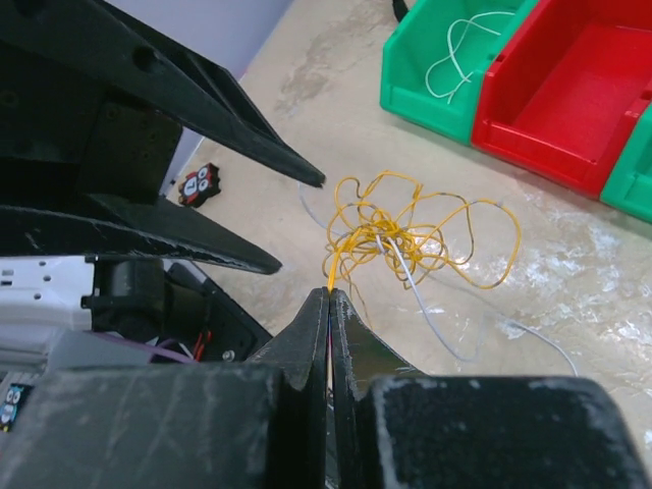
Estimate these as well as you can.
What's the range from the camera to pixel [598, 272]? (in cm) 31.4 cm.
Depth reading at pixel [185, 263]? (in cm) 56.4 cm.
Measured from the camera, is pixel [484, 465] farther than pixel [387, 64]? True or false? False.
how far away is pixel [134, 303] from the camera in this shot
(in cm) 38.9 cm.
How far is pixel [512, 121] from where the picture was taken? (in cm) 38.5 cm.
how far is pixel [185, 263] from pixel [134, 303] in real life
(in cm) 17.9 cm.
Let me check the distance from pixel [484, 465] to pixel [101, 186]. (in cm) 19.0 cm.
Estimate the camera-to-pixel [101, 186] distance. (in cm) 17.5 cm.
